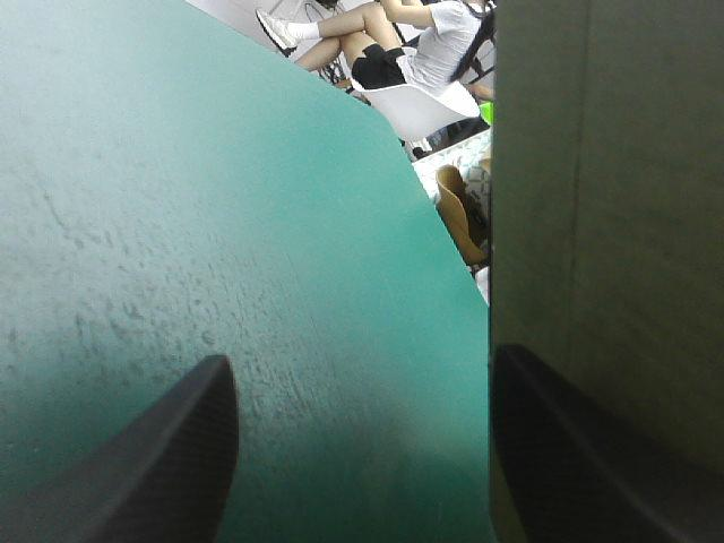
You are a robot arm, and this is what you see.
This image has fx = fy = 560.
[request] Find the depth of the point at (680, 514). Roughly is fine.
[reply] Close to 6 cm.
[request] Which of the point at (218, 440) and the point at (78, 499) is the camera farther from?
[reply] The point at (218, 440), it's more distant.
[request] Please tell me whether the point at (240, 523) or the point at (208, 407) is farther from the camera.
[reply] I'd go with the point at (240, 523).
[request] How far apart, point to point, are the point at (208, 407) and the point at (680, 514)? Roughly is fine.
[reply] Roughly 7 cm in a straight line.
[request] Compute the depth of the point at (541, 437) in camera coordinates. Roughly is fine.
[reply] Close to 9 cm.
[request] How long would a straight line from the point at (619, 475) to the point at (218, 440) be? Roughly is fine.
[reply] It's about 7 cm.
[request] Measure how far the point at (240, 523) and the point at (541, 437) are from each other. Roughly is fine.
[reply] I get 23 cm.
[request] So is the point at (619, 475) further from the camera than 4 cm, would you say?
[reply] Yes
